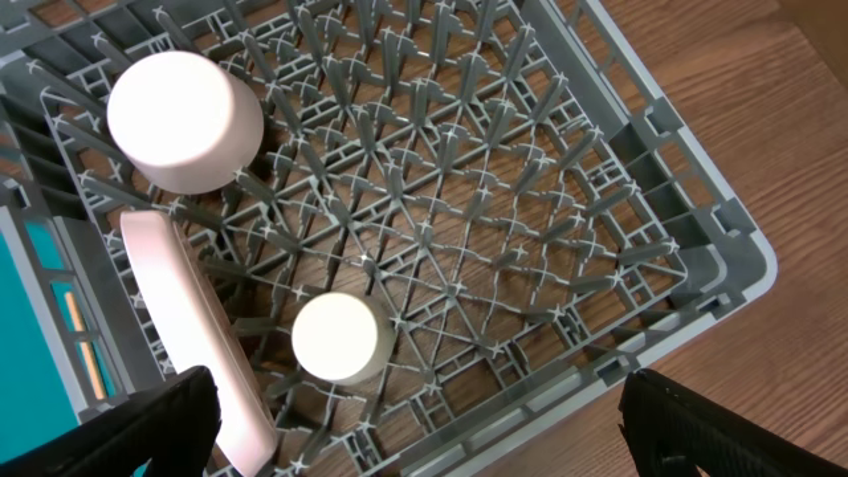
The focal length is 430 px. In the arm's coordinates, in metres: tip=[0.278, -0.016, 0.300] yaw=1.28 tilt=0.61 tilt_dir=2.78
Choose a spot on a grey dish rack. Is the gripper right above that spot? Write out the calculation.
Grey dish rack: pixel (440, 172)
Where the gripper would land: (406, 333)
Error right in the picture ≈ 0.031 m
Error up in the picture ≈ 0.150 m
Picture right, in the arm's axes = (cos(yaw), sin(yaw)) = (cos(1.28), sin(1.28)) = (0.287, 0.958)
Picture up, in the arm's axes = (-sin(yaw), cos(yaw)) = (-0.958, 0.287)
Move = error right * picture right + error up * picture up = 0.031 * (0.287, 0.958) + 0.150 * (-0.958, 0.287) = (-0.135, 0.073) m
Target = tip + move = (0.278, -0.016) + (-0.135, 0.073) = (0.143, 0.057) m
Length of the move = sqrt((-0.135)^2 + 0.073^2) = 0.153 m
Lined up (within 0.02 m)? 0.153 >= 0.02, so no
